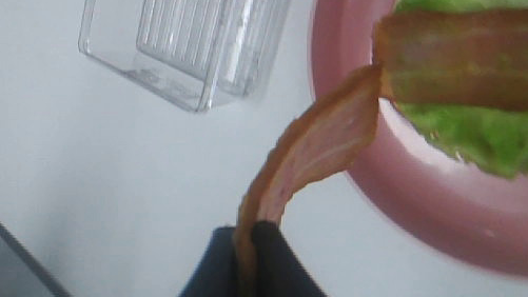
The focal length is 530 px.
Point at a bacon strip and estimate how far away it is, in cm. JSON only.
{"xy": [506, 60], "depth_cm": 23.6}
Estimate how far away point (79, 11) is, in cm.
48.0
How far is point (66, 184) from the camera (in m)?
0.510
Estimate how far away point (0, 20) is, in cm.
56.5
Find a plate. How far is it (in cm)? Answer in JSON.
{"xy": [508, 226], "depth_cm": 26.1}
